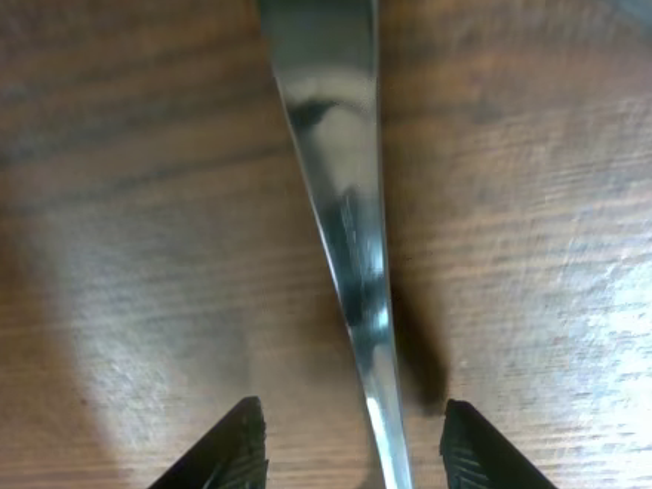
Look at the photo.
Is it the case that pixel (x=516, y=476) is closer to the camera than pixel (x=271, y=154)? Write 1 for yes and 0 for no.
1

Find the depth of pixel (x=288, y=71). Use centimeters.
Close to 7.9cm.

What's the depth of pixel (x=83, y=108) in this frame, in centimeters?
Roughly 9.0cm from the viewpoint.

Guess how far pixel (x=608, y=375) is from the lens. Use centimeters.
9.1cm.

